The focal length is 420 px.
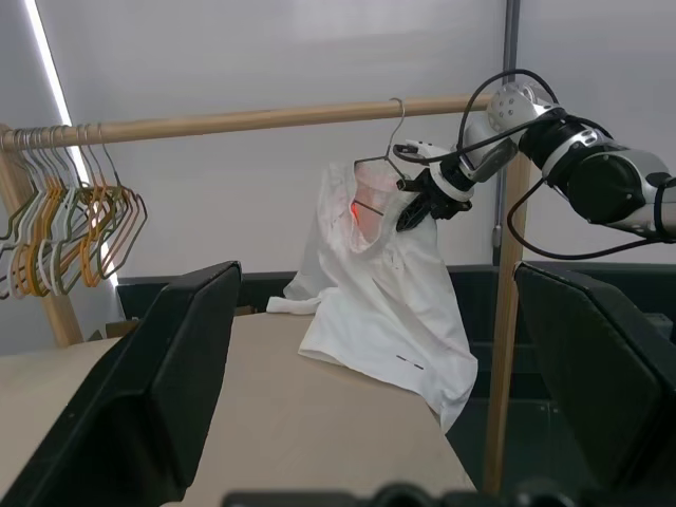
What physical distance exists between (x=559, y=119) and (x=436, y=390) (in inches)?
14.01

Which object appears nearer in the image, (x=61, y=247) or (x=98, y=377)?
(x=98, y=377)

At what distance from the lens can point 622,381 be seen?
6.7cm

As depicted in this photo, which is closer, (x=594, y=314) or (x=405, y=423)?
(x=594, y=314)

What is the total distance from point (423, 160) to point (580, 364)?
0.471 m

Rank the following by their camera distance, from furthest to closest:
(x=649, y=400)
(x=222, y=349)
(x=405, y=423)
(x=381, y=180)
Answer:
(x=381, y=180), (x=405, y=423), (x=222, y=349), (x=649, y=400)

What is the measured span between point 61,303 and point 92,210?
0.159 meters

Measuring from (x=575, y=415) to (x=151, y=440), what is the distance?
0.076m

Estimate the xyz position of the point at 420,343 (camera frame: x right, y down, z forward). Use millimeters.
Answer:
(124, 130, 606)

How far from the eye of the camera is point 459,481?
37.7 cm

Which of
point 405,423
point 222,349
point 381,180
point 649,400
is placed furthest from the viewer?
point 381,180

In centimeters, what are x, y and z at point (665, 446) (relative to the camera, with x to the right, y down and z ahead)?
(5.0, 2.9, 6.2)

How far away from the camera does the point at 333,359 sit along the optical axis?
0.567 meters

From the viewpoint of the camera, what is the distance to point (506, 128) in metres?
0.451

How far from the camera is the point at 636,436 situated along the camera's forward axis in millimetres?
64

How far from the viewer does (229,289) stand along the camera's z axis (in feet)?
0.323

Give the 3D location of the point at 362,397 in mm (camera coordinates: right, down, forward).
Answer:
(33, 171, 497)

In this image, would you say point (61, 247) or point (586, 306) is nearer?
point (586, 306)

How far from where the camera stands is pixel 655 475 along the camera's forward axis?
0.202 feet

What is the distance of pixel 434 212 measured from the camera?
22.53 inches

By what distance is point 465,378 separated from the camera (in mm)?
582

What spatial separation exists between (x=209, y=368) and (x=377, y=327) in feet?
1.814

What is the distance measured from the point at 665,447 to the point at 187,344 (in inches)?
3.02
